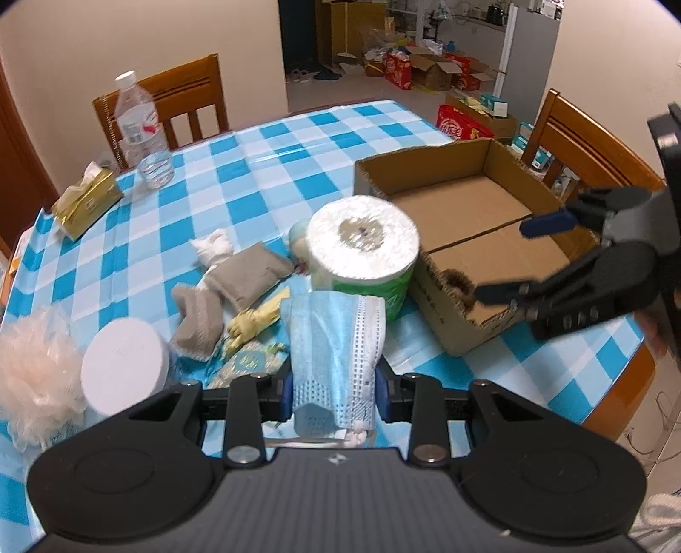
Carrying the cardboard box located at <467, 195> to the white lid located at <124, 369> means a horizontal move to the left in the frame.
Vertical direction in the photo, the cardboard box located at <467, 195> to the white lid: down.
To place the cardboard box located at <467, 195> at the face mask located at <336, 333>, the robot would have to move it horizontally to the left in the image.
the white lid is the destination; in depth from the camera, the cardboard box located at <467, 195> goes closer
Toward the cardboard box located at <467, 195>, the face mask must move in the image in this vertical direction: up.
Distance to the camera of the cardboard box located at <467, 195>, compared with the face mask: farther.
